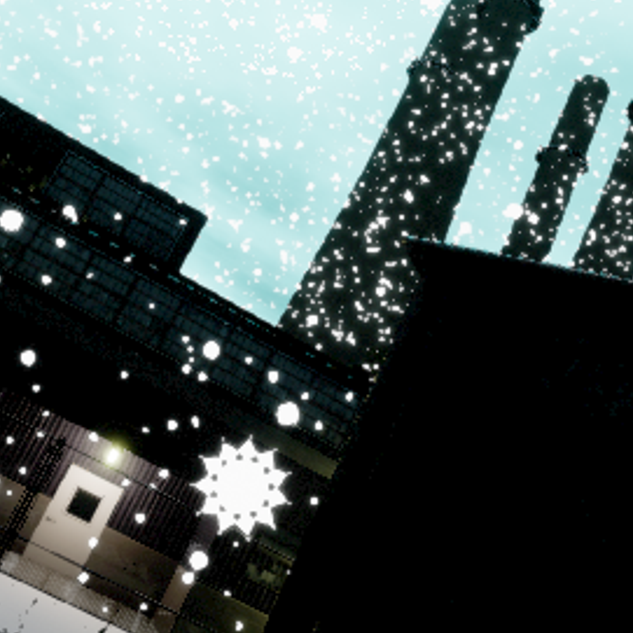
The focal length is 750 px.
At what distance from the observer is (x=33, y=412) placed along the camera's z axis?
18.5m

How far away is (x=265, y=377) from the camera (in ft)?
62.0

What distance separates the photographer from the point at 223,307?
60.8 feet

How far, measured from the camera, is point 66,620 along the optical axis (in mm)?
14729

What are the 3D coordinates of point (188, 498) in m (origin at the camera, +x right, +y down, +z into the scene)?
(-3.52, 4.77, 19.68)

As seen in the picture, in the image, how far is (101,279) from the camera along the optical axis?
58.1 feet

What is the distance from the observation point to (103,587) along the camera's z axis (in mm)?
18684

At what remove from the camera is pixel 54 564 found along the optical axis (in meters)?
18.4

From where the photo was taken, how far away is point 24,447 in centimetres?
1837

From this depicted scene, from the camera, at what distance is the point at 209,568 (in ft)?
58.1
